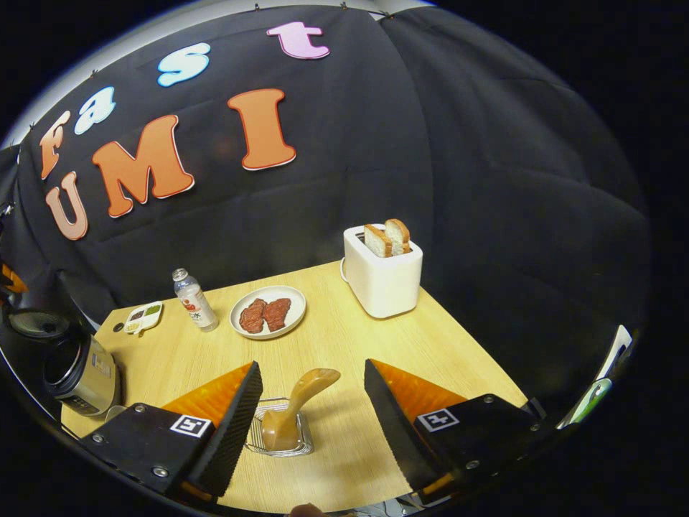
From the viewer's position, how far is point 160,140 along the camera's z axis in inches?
16.72

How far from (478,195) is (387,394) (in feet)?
2.343

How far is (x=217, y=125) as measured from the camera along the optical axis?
475 millimetres

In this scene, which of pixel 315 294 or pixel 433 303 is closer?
pixel 433 303

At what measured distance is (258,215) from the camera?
25.73 inches

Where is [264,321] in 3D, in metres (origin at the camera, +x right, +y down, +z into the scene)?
(-0.189, 0.173, 0.511)

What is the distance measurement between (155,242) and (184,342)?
1.332ft

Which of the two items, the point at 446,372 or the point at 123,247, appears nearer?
the point at 446,372

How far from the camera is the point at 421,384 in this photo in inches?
4.06

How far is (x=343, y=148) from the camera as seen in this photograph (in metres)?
0.628

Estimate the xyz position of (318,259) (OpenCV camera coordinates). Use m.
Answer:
(-0.089, 0.004, 0.786)

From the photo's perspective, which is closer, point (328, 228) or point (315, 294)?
point (315, 294)

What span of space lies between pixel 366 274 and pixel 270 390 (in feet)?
1.023

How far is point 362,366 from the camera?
37.6 centimetres

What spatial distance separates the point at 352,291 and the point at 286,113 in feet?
1.993

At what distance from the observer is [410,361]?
37.2cm

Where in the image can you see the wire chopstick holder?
(280, 436)

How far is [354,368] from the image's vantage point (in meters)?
0.373
